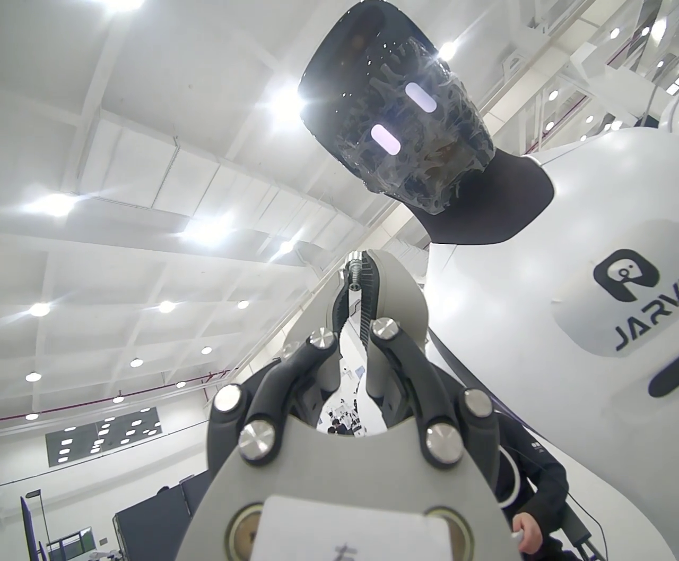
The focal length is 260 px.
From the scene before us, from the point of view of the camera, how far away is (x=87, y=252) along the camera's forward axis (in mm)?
3625

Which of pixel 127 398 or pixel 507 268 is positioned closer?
pixel 507 268

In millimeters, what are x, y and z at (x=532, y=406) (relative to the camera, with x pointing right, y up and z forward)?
(150, -114, 198)

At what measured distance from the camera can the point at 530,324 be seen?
0.639 feet

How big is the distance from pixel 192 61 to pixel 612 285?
409.4 centimetres

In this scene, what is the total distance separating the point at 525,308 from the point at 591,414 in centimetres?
8.6

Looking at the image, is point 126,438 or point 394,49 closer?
point 394,49

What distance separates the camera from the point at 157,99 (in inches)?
115.55

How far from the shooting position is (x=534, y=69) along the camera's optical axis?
13.505 ft

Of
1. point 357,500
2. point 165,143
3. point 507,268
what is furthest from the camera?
point 165,143

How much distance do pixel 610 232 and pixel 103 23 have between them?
14.072ft

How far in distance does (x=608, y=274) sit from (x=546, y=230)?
2.20 inches

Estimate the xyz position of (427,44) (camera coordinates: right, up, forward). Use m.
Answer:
(0.078, 0.217, 0.240)

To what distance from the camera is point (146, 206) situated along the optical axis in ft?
12.519

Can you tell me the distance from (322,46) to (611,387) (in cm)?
37.0

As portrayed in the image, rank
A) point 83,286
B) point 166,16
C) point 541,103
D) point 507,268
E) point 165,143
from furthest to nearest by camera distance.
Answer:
1. point 541,103
2. point 83,286
3. point 165,143
4. point 166,16
5. point 507,268

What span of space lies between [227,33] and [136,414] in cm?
849.2

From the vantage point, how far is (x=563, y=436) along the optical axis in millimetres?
192

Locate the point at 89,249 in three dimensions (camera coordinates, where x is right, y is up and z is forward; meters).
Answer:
(-3.991, 0.258, 3.617)

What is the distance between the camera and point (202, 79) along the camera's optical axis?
2958mm

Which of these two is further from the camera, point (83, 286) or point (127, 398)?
point (127, 398)

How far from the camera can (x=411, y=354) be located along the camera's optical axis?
0.264ft

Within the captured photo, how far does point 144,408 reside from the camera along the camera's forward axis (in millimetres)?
6283
